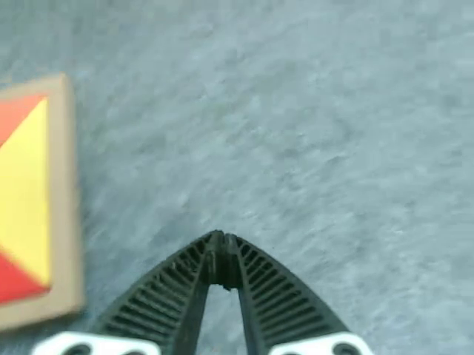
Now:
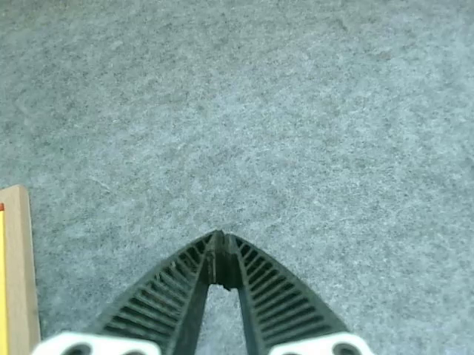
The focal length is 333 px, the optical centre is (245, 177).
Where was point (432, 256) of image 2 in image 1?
out of view
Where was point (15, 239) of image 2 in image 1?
[56, 134]
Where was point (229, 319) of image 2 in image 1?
[277, 248]
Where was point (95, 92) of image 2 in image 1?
out of view
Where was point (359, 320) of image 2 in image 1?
[419, 270]
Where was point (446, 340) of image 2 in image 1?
out of view
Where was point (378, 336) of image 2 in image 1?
[437, 289]
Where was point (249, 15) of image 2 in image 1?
out of view
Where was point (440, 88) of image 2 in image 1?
out of view
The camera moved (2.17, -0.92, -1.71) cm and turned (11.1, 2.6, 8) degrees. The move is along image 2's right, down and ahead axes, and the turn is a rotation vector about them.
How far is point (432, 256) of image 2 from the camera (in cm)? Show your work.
Match in image 1: out of view, so can't triangulate
Estimated depth ≈ 16.2 cm
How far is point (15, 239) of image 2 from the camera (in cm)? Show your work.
Match in image 1: (56, 134)
Lens distortion: small
Without the rotation = (56, 134) rotated by (-11.1, -2.6, -8) degrees = (35, 227)
Shift in x = 35 − 15 = 20 px
Pixels from centre = 35 − 245 = -210 px
Depth = (focal length × move right − pixels from centre × move ahead) / shift = (333 × 2.17 − (-210) × (-1.71)) / 20 = (722.61 − 359.1) / 20 = 363.51 / 20 = 18.2 cm
